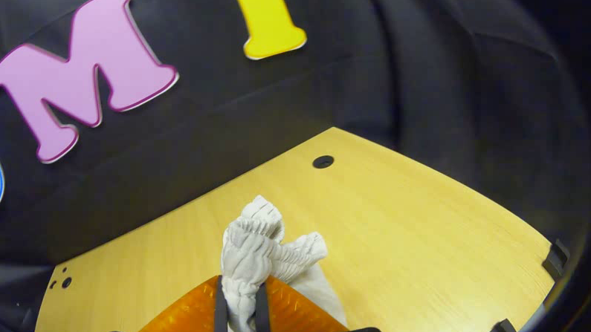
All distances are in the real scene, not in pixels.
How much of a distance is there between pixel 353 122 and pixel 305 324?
655 mm

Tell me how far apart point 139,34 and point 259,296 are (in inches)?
17.05

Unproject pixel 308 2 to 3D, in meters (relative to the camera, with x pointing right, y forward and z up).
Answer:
(0.058, 0.410, 0.405)

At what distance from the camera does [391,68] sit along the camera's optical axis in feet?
1.932

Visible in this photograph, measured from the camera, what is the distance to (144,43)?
0.943ft

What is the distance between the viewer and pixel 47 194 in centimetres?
27.4

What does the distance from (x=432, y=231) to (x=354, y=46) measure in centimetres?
50.9

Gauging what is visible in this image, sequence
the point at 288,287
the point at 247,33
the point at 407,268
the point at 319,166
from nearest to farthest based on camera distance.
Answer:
the point at 288,287 < the point at 407,268 < the point at 247,33 < the point at 319,166

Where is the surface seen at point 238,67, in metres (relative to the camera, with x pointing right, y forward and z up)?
(-0.100, 0.415, 0.216)

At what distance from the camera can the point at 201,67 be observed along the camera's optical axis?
0.374 meters

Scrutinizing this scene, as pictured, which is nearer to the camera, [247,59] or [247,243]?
[247,243]

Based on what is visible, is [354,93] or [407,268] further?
[354,93]

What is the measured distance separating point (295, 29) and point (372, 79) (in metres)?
0.274

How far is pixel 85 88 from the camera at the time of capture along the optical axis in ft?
0.847

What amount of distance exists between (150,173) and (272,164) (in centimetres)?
29.3

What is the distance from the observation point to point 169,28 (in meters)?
0.299

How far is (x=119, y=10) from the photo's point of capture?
22.4 centimetres

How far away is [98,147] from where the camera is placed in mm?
326

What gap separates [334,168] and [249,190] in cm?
19.7

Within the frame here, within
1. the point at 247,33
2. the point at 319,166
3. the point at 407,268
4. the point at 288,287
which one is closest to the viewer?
the point at 288,287

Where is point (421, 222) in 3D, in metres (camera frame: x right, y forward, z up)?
(0.211, 0.340, -0.097)

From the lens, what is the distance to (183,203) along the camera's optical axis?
51.8 centimetres

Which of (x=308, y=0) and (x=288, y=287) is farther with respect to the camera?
(x=308, y=0)
